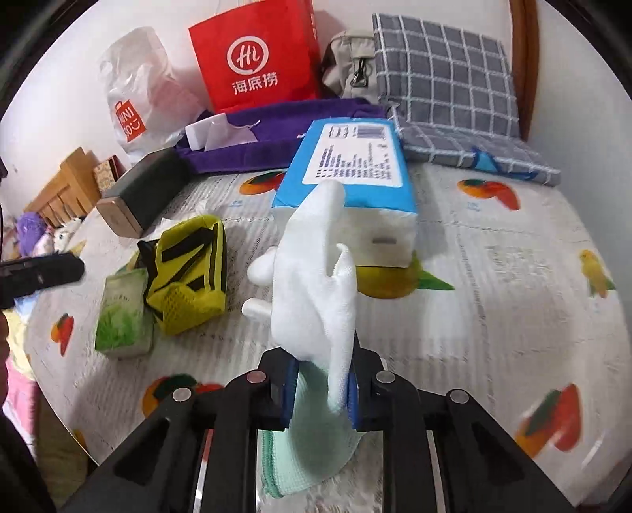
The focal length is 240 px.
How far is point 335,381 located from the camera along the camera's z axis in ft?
0.274

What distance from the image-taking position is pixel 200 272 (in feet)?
0.543

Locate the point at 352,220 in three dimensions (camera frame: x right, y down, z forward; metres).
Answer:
(0.019, -0.028, 0.141)

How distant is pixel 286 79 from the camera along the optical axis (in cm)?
35.1

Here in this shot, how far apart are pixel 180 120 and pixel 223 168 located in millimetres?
268

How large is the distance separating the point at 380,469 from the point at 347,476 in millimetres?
17

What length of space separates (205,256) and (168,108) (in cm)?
42.6

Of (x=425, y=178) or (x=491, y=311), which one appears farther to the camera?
(x=425, y=178)

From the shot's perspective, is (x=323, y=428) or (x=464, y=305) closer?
(x=323, y=428)

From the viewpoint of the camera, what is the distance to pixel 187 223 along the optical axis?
0.188m

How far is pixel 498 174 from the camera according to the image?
0.780 feet

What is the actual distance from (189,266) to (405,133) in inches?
10.88

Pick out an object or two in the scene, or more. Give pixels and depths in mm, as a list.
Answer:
- mint cloth (312, 454): 88 mm
- fruit-print bedspread (494, 276): 154 mm
- white glove (312, 292): 93 mm

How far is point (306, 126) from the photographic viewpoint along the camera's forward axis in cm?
36.0

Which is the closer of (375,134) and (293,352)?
(293,352)

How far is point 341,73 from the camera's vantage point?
34.7 cm

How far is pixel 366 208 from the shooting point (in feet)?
0.437

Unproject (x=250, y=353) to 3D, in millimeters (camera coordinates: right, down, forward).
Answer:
(-45, 54, 143)
